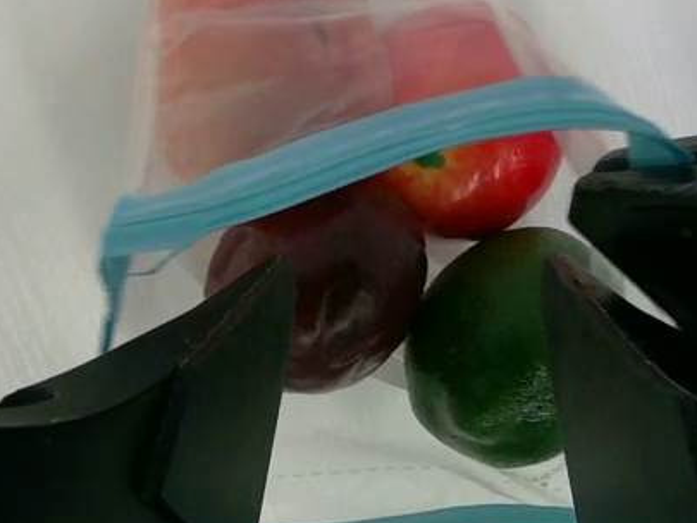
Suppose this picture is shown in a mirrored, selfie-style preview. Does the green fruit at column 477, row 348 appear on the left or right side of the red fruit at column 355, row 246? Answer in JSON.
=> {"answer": "left"}
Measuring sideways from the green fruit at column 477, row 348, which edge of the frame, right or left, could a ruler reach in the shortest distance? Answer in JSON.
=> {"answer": "right"}
